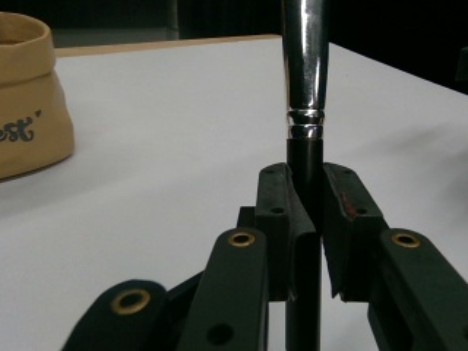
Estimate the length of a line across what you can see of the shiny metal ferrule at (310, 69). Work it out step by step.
Real size ≈ 1.1 cm
Edge pixels: (285, 69), (326, 69)
Size in pixels = 326 - 285 = 41 px
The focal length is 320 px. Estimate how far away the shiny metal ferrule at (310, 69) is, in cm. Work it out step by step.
Distance = focal length · real size / size in pixels = 320 · 1.1 / 41 = 8.6 cm
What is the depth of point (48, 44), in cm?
17.7
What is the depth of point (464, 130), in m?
0.354
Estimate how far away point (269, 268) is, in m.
0.073
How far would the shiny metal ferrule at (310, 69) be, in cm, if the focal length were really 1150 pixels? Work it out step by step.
Distance = focal length · real size / size in pixels = 1150 · 1.1 / 41 = 30.9 cm
